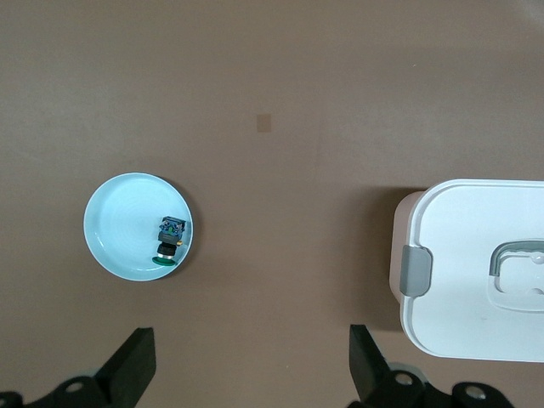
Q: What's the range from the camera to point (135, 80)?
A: Around 539 mm
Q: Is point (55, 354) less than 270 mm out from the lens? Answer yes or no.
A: No
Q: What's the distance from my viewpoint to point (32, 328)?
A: Around 591 mm
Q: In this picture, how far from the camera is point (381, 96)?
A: Around 537 mm
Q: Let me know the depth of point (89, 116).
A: Around 547 mm
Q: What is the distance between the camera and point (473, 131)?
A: Around 541 mm
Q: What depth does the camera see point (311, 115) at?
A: Around 542 mm
